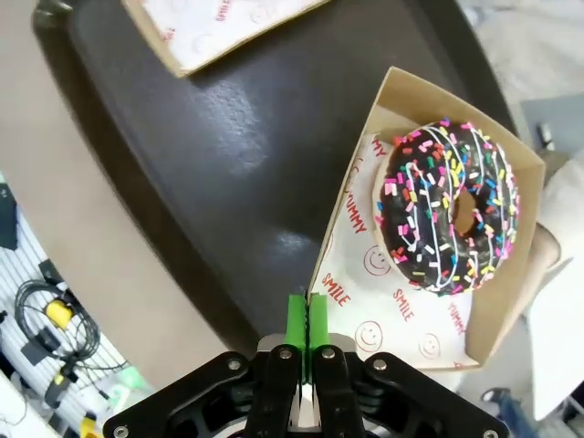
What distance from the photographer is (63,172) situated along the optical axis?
0.416 metres

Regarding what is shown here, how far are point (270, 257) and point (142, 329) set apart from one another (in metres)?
0.254

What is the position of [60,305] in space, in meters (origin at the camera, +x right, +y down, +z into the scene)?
(-0.508, 0.171, 0.585)

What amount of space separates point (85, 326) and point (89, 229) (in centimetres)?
32.5

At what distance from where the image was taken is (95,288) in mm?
467

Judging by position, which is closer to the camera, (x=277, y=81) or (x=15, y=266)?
(x=277, y=81)

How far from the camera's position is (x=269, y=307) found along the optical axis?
48.8 cm

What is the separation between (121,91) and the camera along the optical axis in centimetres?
38.4

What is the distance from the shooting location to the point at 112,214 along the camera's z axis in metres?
0.442

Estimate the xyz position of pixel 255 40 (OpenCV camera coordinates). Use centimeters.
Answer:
(-4.8, -24.4, 38.5)

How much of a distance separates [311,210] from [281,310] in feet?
0.526

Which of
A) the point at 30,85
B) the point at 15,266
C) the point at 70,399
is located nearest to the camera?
the point at 30,85

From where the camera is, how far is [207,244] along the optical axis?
0.451 meters

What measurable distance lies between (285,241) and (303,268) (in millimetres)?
50

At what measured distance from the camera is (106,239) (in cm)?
45.0

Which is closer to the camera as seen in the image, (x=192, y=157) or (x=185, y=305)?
(x=192, y=157)

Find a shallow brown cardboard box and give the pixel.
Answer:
(512,275)

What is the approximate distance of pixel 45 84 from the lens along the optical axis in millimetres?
376
